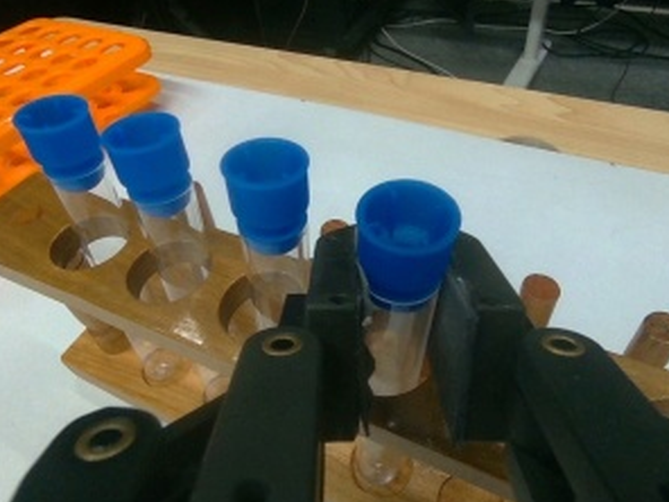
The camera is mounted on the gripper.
Between the wooden rack at column 25, row 238 and the point at column 597, row 64, the one that lies farther from the camera is the point at column 597, row 64.
The depth of the capped tube at column 403, row 277 is 7.5 centimeters.
The estimated distance from the wooden rack at column 25, row 238 to the capped tube at column 403, row 277 is 12.1 centimeters.
The scene depth at the point at column 500, row 132 is 32.8 centimeters.
The range from the camera to the point at column 561, row 166 is 26.9 centimeters.
The scene depth at the point at column 297, row 161 is 8.5 centimeters.
A straight line from the point at column 561, row 166 to the point at column 500, row 132 would be 6.9 centimeters long.
The point at column 337, row 166 and the point at column 588, row 315 differ in depth, and the closer of them is the point at column 588, row 315.
